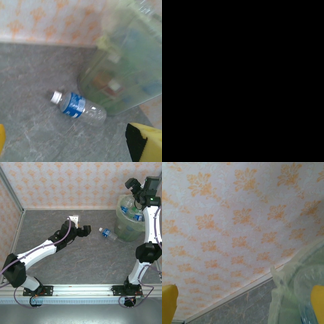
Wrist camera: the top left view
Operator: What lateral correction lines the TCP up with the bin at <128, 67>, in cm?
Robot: Right by 15.4 cm
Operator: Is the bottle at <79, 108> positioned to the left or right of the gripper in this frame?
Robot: Right
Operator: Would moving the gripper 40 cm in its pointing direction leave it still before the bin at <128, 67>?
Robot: No
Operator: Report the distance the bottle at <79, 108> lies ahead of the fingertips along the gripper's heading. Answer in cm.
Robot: Approx. 21.7 cm
